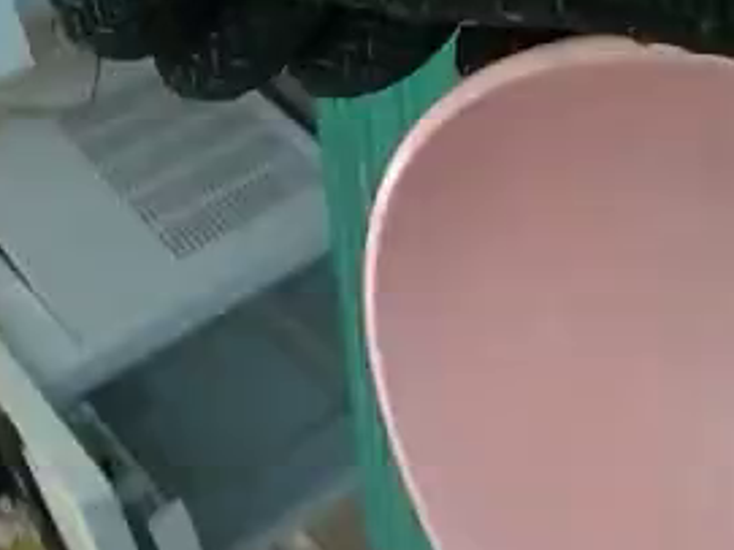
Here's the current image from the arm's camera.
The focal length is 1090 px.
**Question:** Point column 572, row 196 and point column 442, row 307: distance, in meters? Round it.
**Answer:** 0.03 m

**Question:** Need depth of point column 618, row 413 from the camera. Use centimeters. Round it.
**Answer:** 19 cm

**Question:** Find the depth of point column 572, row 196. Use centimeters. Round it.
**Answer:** 16 cm

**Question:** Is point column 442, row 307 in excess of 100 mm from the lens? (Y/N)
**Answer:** Y

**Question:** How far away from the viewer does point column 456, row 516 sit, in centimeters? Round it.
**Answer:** 20 cm

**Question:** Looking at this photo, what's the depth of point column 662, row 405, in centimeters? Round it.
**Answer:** 19 cm

